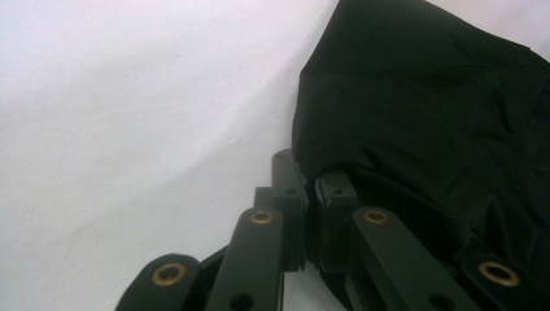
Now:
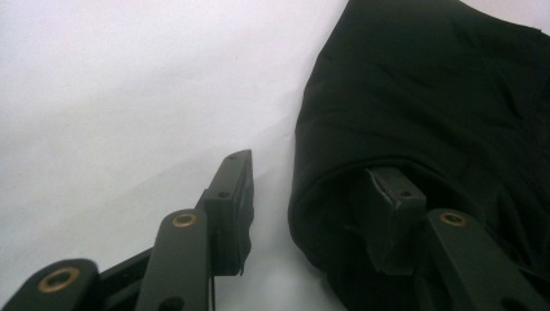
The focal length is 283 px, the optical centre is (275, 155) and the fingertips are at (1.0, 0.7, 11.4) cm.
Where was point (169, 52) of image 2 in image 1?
[99, 49]
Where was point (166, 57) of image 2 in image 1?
[96, 55]
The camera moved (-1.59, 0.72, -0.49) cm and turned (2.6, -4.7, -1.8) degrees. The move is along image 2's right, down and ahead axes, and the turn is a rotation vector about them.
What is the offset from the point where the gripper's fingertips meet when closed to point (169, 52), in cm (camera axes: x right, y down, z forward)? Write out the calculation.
In image 1: (99, 49)
Lens distortion: small
Corrected for the turn = (99, 49) rotated by (-2.6, 4.7, 1.8) degrees = (135, 63)
Shift in x = 135 − 169 = -34 px
Pixels from centre = 135 − 275 = -140 px
Depth = (focal length × move right − pixels from centre × move ahead) ÷ shift = (283 × (-1.59) − (-140) × (-0.49)) ÷ (-34) = (-449.97 − 68.6) ÷ (-34) = -518.57 ÷ (-34) = 15.3 cm
Right of the camera = (x − centre x) × depth ÷ focal length = (169 − 275) × 15.3 ÷ 283 = -5.7 cm
Down from the camera = (y − centre y) × depth ÷ focal length = (52 − 155) × 15.3 ÷ 283 = -5.6 cm
Offset = (right, down, depth) − fingertips = (-5.7, -5.6, 15.3) − (1.0, 0.7, 11.4) = (-6.7, -6.3, 3.9) cm
If I closed now, would that point be between the fingertips? no
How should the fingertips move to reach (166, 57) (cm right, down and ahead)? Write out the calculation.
In image 1: (96, 55)
Lens distortion: small
Corrected for the turn = (96, 55) rotated by (-2.6, 4.7, 1.8) degrees = (132, 69)
Shift in x = 132 − 166 = -34 px
Pixels from centre = 132 − 275 = -143 px
Depth = (focal length × move right − pixels from centre × move ahead) ÷ shift = (283 × (-1.59) − (-143) × (-0.49)) ÷ (-34) = (-449.97 − 70.07) ÷ (-34) = -520.04 ÷ (-34) = 15.3 cm
Right of the camera = (x − centre x) × depth ÷ focal length = (166 − 275) × 15.3 ÷ 283 = -5.9 cm
Down from the camera = (y − centre y) × depth ÷ focal length = (57 − 155) × 15.3 ÷ 283 = -5.3 cm
Offset = (right, down, depth) − fingertips = (-5.9, -5.3, 15.3) − (1.0, 0.7, 11.4) = (-6.9, -6.0, 3.9) cm
If I closed now, would that point be between the fingertips? no
